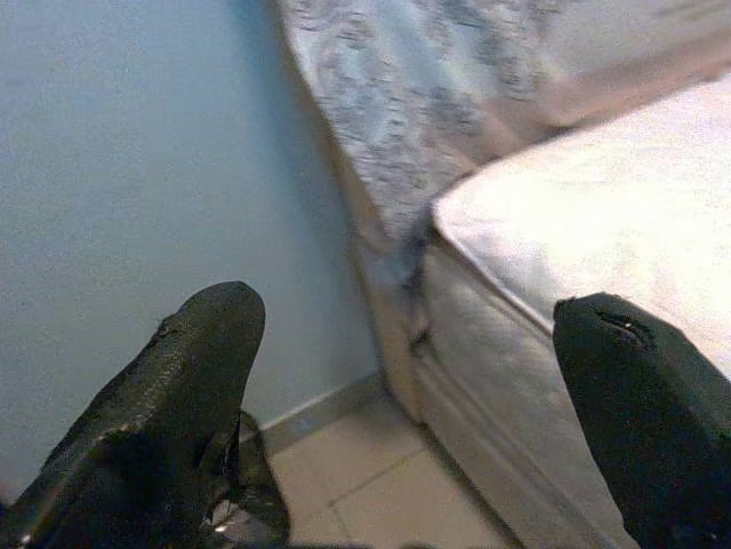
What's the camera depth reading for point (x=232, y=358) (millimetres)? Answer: 84mm
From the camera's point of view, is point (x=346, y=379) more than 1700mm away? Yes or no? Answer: No
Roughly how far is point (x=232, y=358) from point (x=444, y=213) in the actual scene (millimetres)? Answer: 602mm
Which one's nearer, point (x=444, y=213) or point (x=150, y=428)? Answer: Point (x=150, y=428)
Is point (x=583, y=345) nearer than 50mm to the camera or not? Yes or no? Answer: No
